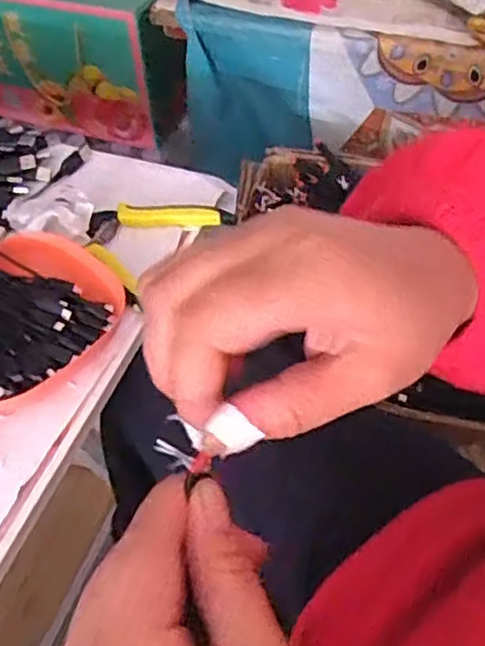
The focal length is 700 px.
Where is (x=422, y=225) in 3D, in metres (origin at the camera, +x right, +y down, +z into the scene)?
(0.072, -0.039, 0.274)

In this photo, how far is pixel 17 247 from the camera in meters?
0.529

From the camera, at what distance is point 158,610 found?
0.193 m

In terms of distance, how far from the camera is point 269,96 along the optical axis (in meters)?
0.849

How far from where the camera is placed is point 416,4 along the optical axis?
2.527ft

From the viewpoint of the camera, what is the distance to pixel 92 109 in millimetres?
1099

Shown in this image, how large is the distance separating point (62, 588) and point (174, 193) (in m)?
0.571

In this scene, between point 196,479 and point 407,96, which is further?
point 407,96

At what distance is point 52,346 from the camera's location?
478 mm

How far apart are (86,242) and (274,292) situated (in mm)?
370

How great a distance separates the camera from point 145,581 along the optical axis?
0.199 m

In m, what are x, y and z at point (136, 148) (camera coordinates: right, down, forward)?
(-0.175, -0.288, 1.129)

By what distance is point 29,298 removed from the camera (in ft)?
1.650

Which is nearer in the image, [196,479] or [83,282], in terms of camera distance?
[196,479]

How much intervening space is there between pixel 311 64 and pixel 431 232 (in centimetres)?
57.5

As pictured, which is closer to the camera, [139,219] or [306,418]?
[306,418]

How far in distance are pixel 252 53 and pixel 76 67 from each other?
369mm

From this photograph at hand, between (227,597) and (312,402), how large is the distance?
0.210 feet

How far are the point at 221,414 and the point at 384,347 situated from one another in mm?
58

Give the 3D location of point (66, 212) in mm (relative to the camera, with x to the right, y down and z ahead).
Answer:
(-146, -92, 573)

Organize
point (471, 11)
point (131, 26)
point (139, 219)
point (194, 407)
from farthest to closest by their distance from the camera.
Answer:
point (131, 26)
point (471, 11)
point (139, 219)
point (194, 407)

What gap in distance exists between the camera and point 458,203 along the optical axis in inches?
10.55

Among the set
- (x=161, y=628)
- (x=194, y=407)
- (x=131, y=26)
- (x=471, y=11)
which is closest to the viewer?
(x=161, y=628)
